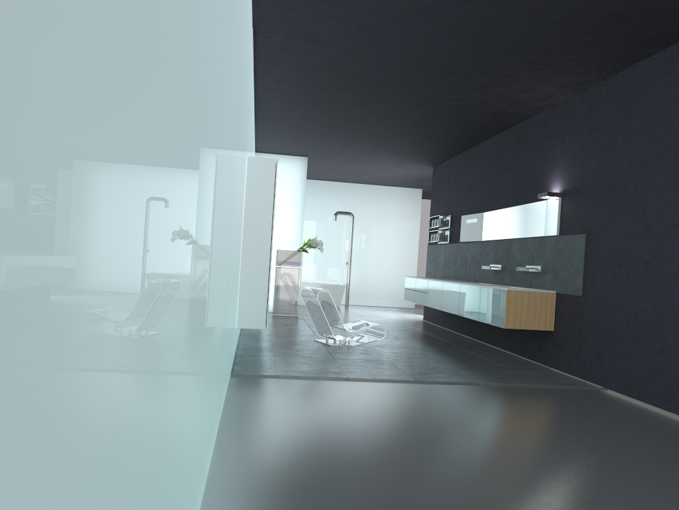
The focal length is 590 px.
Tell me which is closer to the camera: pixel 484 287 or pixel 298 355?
pixel 298 355

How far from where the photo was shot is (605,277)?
7108 millimetres

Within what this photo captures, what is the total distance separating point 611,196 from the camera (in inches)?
279

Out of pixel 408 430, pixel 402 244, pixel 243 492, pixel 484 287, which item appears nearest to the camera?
pixel 243 492

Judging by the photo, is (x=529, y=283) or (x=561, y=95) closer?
(x=561, y=95)

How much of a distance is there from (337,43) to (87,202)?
6533mm

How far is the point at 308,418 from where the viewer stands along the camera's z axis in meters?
4.86

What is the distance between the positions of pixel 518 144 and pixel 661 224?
3936mm

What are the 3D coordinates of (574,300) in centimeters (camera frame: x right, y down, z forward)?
(310, 43, 775)

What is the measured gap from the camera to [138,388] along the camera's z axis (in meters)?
1.11

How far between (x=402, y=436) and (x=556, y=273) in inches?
183

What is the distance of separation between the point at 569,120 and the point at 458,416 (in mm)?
4936

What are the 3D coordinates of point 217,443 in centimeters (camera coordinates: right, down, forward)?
(-84, 121, 408)

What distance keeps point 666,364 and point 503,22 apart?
3.82 m

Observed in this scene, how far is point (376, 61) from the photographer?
7.24 m

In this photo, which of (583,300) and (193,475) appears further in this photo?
(583,300)

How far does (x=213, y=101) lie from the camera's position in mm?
2297

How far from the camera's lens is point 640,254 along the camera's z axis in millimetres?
6474

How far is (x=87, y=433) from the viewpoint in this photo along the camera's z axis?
0.77m

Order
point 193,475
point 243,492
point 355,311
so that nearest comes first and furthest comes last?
1. point 193,475
2. point 243,492
3. point 355,311

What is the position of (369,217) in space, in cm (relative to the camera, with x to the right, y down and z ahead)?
(92, -156, 1827)

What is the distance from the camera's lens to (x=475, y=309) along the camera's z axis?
9.20 m

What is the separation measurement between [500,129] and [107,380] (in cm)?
1023
